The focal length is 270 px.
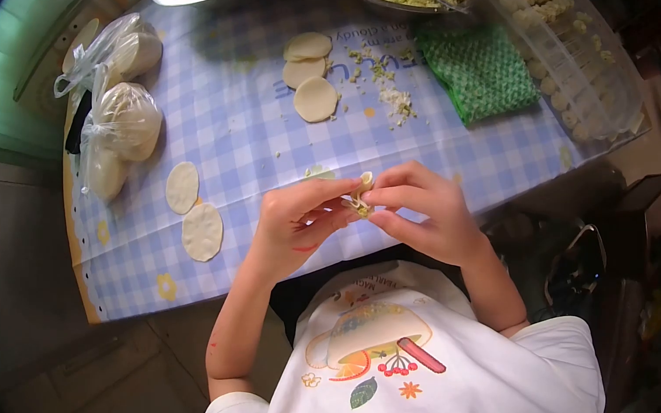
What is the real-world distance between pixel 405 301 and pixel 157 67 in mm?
471

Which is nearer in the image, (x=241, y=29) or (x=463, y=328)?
(x=463, y=328)

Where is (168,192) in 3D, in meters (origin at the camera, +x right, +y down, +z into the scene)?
(-0.200, -0.017, 0.285)

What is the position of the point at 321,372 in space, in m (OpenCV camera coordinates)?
(-0.012, 0.157, 0.218)

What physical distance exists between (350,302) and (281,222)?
181 millimetres

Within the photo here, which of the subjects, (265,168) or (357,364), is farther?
(265,168)

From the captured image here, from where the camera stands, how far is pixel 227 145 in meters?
0.283

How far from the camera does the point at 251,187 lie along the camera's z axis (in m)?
0.277

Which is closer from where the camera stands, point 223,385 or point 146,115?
point 223,385

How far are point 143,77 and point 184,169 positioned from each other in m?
0.195

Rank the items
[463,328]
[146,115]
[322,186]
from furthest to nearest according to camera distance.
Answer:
[146,115], [463,328], [322,186]

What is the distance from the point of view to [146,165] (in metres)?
0.290

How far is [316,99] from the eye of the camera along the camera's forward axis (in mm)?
275

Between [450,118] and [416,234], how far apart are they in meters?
0.160

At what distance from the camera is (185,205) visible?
0.282m

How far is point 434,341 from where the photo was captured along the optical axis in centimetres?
21.2

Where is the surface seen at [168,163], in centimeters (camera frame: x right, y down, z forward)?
(-20.3, -5.3, 28.7)

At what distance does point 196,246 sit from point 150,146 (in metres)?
0.142

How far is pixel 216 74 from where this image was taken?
290 mm

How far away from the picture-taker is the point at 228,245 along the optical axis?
0.276m

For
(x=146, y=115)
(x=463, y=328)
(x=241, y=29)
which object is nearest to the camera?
(x=463, y=328)

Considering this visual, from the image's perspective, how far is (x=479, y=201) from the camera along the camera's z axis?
0.259 m

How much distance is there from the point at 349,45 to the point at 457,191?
0.217 meters
